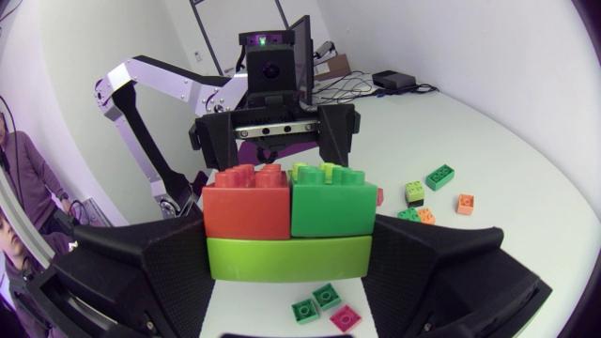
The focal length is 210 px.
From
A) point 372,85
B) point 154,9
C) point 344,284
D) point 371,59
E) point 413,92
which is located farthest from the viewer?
point 154,9

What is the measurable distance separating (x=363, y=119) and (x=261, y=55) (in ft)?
1.961

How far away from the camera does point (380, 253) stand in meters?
0.074

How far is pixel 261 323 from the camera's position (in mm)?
259

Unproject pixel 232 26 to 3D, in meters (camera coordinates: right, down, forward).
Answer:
(-0.757, -1.659, 2.252)

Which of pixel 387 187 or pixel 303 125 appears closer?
pixel 303 125

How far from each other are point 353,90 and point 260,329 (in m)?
1.061

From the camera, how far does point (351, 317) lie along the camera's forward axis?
0.707 feet

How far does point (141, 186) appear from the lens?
1227 mm

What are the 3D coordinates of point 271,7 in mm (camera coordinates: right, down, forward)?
(-254, -1853, 2154)

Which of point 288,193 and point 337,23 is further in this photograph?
point 337,23

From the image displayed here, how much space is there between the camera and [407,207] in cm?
35.8

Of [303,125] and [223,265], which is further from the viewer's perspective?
[303,125]

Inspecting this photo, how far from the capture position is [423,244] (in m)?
0.049

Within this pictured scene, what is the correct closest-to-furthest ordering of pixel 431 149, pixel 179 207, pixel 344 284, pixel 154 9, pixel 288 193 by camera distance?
pixel 288 193 → pixel 344 284 → pixel 179 207 → pixel 431 149 → pixel 154 9

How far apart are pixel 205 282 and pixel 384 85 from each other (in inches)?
41.41

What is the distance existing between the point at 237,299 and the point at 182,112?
222.7 cm

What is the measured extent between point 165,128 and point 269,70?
6.346 feet

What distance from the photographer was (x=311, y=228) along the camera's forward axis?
8.0 centimetres

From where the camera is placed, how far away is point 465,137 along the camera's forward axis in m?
0.443

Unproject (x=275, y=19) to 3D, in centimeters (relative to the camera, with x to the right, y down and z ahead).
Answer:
(-20.7, -171.5, 223.1)

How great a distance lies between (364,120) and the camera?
72.3 cm

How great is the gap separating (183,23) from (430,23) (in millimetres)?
2839
